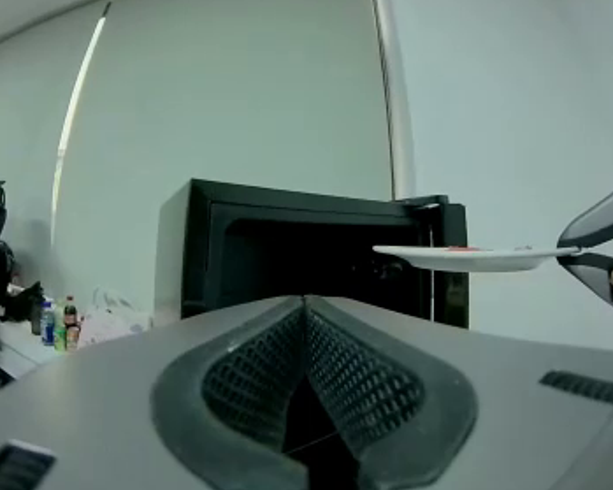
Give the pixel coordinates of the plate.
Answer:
(471, 253)

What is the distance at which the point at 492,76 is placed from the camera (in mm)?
795

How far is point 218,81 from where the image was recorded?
1074mm

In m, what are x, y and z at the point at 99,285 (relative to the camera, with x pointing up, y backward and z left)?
(-0.266, -1.197, 1.051)

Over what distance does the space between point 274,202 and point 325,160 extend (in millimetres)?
844

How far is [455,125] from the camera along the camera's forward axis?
0.82 m

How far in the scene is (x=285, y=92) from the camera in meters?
1.06

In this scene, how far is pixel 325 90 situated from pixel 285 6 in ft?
1.92

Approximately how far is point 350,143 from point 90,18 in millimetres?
2043

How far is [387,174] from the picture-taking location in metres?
1.07

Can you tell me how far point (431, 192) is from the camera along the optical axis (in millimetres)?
844

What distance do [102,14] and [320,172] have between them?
1.90m

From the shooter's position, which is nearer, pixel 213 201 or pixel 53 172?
pixel 213 201

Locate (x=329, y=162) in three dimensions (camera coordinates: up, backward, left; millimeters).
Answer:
(344, -1076, -98)

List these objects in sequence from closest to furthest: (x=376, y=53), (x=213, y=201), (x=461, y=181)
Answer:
(x=213, y=201), (x=461, y=181), (x=376, y=53)

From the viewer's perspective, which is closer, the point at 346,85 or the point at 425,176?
the point at 425,176

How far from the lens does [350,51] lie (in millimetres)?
1026

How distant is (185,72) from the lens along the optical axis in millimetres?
1080

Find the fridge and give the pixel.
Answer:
[269, 250]
